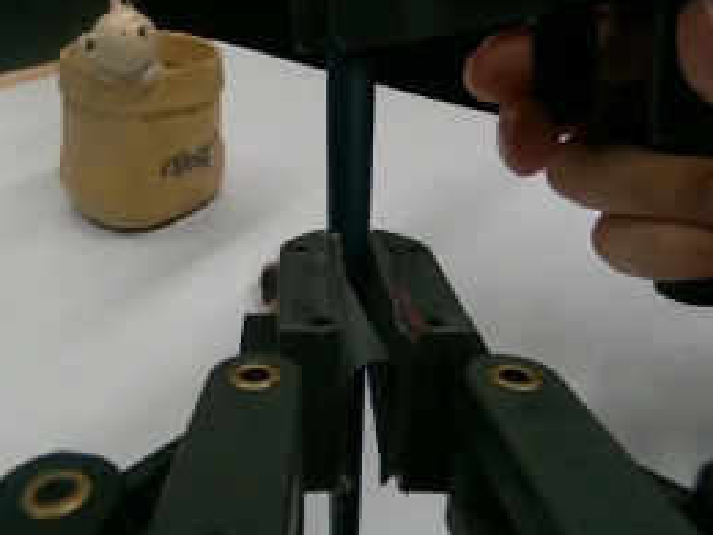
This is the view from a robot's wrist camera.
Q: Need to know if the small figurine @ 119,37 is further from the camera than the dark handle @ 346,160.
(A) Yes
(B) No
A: A
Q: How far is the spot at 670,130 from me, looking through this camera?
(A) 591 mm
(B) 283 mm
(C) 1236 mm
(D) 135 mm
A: D
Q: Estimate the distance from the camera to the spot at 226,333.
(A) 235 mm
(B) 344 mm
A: A
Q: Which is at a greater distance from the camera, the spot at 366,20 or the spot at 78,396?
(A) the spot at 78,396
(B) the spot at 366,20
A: A
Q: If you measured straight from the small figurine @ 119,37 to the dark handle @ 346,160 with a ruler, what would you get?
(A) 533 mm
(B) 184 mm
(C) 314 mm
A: B
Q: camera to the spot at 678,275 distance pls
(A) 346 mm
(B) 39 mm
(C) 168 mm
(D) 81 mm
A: C
